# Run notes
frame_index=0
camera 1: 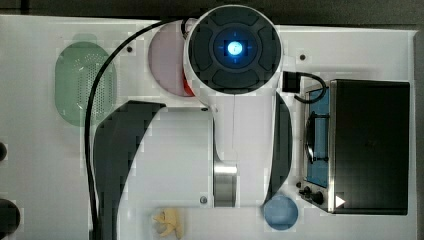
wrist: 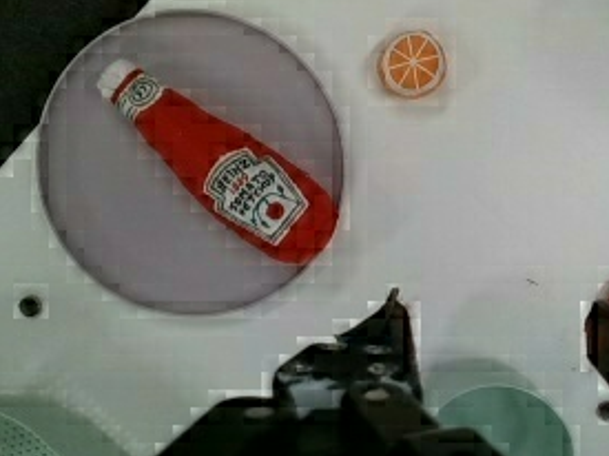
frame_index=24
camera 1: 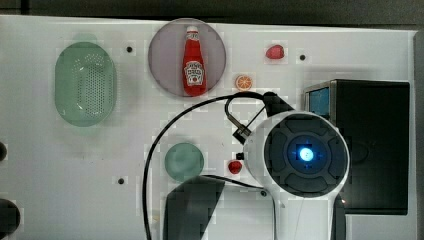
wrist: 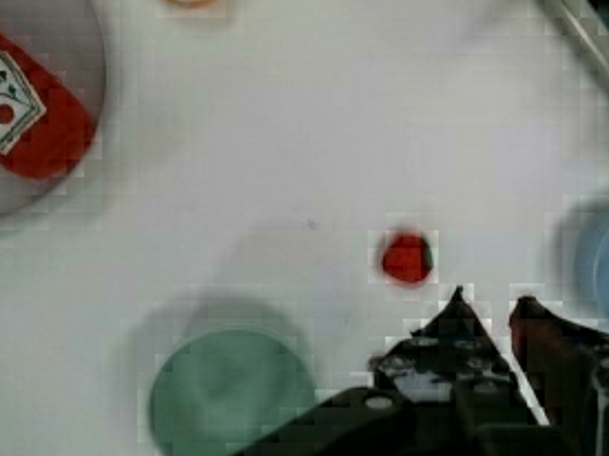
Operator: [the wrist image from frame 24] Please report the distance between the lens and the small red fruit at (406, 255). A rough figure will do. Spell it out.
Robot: eighteen inches
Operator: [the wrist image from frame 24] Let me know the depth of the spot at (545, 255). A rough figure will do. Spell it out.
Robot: eighteen inches
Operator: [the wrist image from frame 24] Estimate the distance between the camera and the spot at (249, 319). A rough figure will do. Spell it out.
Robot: eighteen inches
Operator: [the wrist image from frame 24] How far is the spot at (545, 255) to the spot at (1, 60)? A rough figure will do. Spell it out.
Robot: fourteen inches
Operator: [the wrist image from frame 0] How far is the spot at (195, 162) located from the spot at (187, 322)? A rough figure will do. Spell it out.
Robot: five inches
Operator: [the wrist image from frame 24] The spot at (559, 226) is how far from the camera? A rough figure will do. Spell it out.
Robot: eighteen inches
